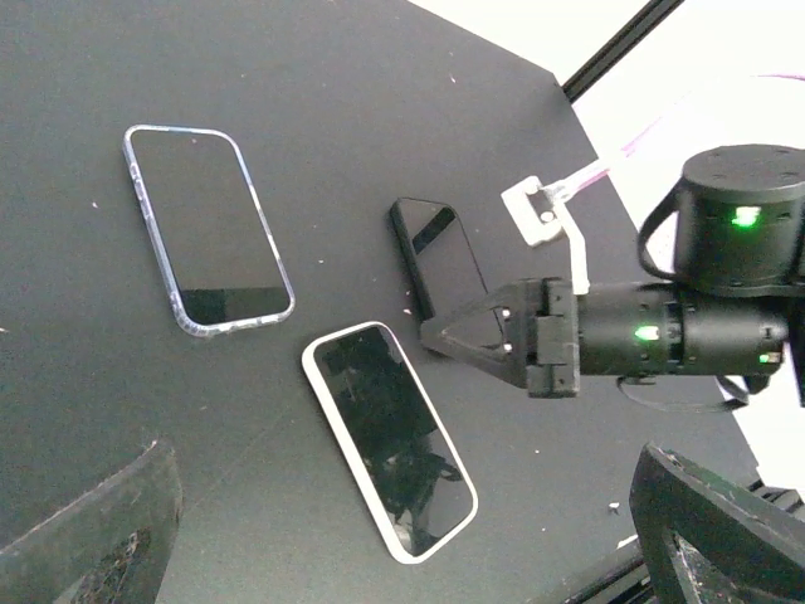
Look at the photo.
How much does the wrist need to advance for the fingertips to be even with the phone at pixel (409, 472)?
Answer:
169 mm
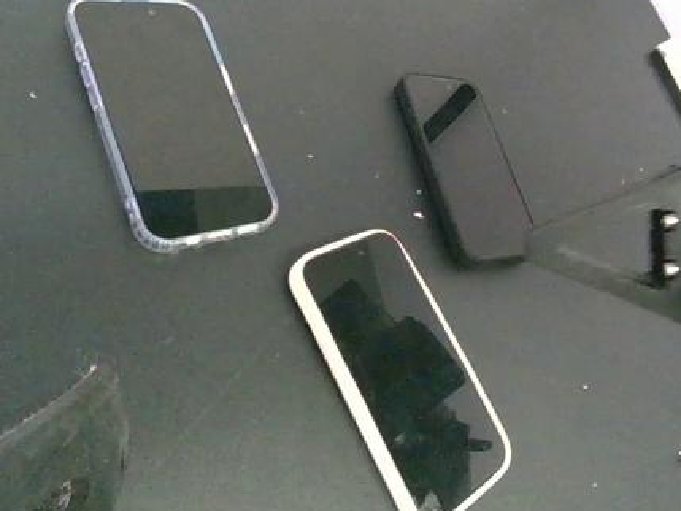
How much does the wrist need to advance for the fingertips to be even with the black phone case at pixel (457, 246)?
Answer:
273 mm
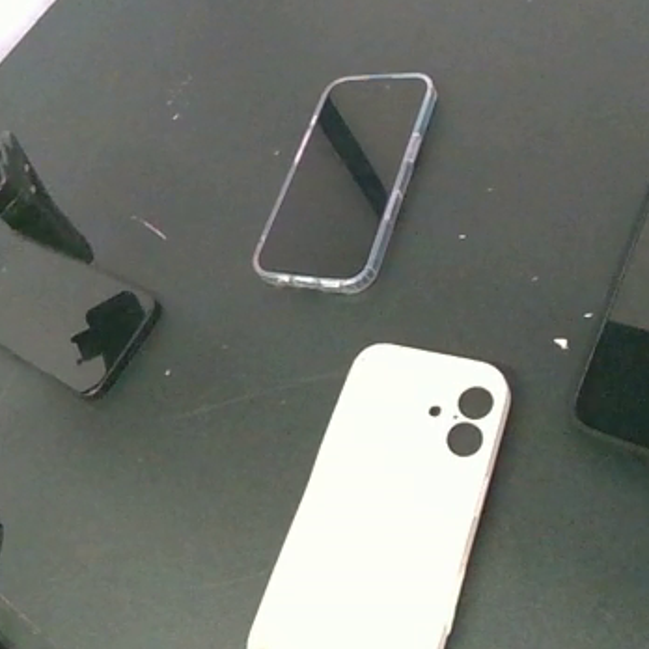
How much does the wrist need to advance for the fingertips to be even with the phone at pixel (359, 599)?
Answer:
129 mm
